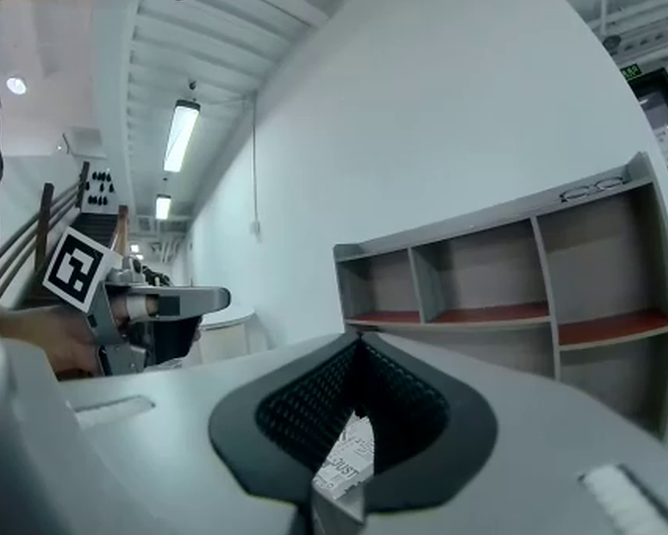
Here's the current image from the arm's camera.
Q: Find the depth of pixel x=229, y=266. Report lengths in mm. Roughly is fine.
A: Approximately 2306 mm
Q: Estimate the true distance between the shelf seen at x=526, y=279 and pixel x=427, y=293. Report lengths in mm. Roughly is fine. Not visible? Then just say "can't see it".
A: Approximately 259 mm
